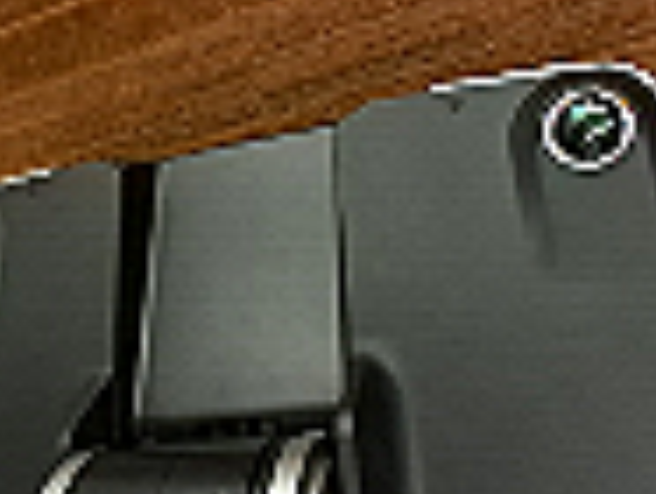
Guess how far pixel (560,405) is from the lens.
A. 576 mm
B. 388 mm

B

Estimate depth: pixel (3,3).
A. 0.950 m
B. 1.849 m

A

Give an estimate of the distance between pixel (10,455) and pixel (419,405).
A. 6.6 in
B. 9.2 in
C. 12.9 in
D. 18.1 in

C

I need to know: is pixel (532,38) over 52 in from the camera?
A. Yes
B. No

B

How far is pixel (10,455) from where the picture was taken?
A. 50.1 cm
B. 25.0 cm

A

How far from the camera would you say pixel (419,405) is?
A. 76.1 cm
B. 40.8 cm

B

